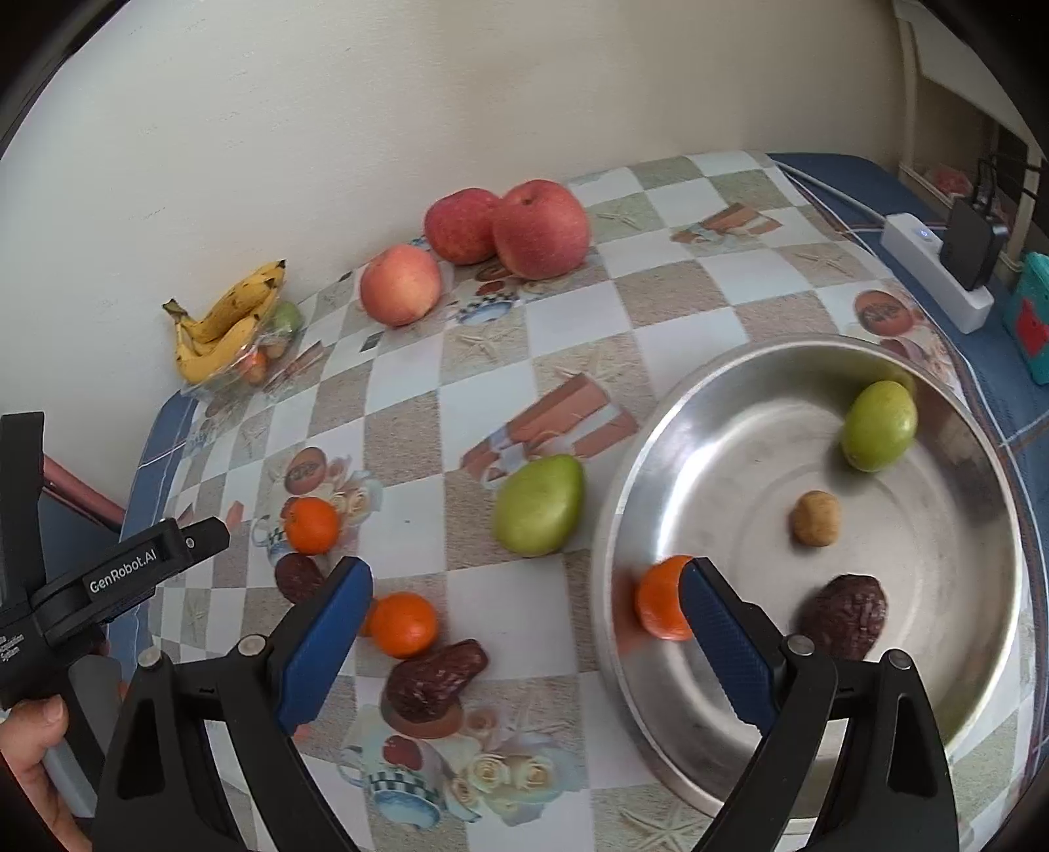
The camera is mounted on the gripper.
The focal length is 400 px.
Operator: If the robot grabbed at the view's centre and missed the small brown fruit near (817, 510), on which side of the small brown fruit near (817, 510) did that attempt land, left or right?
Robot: Left
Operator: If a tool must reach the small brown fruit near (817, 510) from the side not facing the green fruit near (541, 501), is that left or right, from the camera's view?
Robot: Right
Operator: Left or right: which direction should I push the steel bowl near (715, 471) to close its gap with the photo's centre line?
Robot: Left
